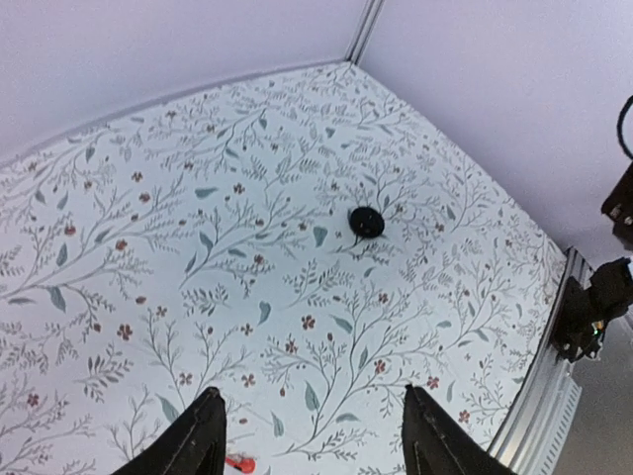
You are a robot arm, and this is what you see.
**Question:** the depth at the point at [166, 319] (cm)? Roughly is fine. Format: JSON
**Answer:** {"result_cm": 32}

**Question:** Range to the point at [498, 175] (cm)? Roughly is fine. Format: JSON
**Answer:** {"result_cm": 71}

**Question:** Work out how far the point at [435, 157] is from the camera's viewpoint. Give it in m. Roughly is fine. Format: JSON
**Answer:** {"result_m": 0.63}

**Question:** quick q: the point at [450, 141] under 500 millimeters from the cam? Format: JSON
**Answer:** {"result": false}

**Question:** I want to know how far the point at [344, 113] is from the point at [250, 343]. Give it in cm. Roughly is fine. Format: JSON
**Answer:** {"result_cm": 47}

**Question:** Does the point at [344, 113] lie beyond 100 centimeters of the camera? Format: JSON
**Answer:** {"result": false}

